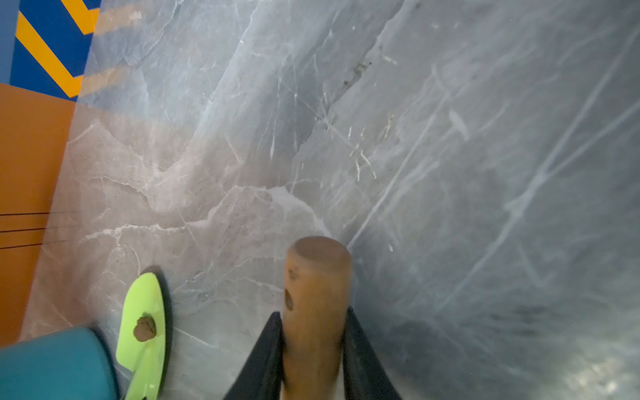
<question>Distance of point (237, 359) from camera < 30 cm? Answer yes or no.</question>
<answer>yes</answer>
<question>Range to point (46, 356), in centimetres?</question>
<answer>approximately 21 cm</answer>
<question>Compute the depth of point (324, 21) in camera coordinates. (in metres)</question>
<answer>approximately 0.11 m</answer>
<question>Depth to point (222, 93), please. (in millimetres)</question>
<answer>approximately 145 mm</answer>
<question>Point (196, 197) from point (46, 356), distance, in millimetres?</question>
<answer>approximately 223 mm</answer>
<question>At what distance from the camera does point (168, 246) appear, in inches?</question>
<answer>approximately 7 in</answer>
